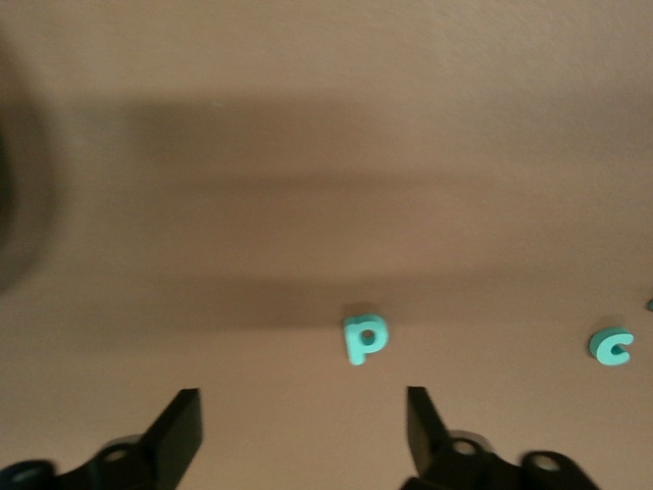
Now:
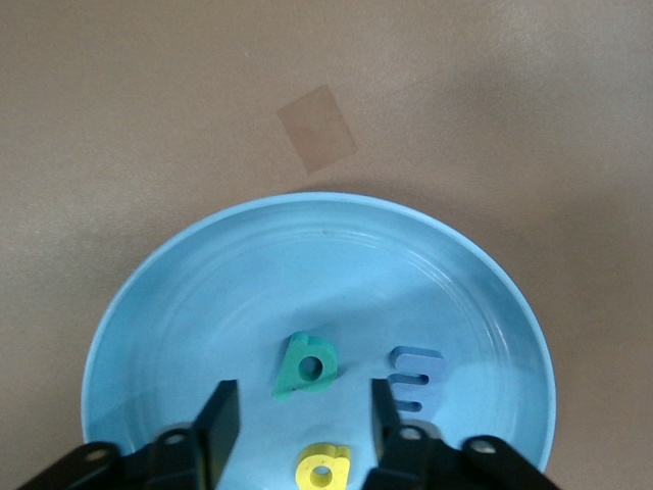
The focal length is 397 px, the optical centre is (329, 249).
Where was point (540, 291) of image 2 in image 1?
[32, 99]
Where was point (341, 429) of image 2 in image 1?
out of view
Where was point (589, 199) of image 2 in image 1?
[77, 19]
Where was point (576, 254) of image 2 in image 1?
[67, 74]
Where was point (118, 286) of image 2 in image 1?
out of view
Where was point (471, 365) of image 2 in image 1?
out of view
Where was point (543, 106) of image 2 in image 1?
out of view
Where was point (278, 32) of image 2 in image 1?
out of view
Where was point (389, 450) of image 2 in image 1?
on the gripper
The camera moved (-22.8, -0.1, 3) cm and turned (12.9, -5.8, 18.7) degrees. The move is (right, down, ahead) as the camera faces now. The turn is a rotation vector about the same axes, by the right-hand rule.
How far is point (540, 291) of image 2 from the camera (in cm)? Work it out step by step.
Match in image 1: (32, 99)
Lens distortion: small
Without the rotation = (32, 99) rotated by (-12.9, 5.8, -18.7) degrees = (83, 285)
Disparity in x = 83 - 540 = -457 px
Pixels from centre = 83 - 329 = -246 px
Depth = (focal length * move right - pixels from centre * move ahead) / disparity = (397 * (-22.8) - (-246) * 3) / (-457) = (-9051.6 - (-738)) / (-457) = -8313.6 / (-457) = 18.2 cm
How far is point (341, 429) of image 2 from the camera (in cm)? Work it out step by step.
Match in image 1: out of view, so can't triangulate
Depth: about 18.7 cm
